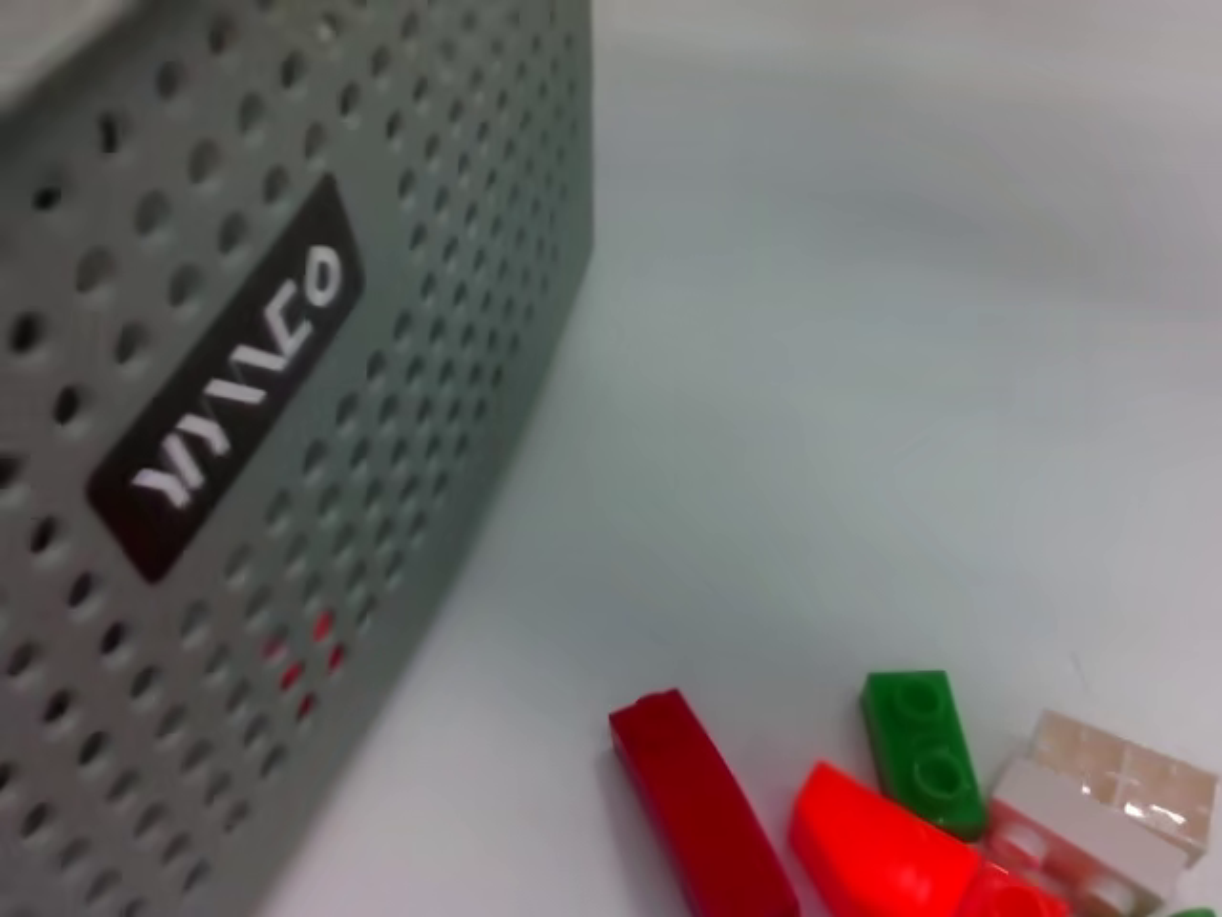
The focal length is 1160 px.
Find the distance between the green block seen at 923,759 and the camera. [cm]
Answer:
21.1
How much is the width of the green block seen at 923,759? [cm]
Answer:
1.6
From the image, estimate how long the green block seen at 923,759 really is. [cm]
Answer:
3.0
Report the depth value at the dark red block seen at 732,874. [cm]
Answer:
19.8
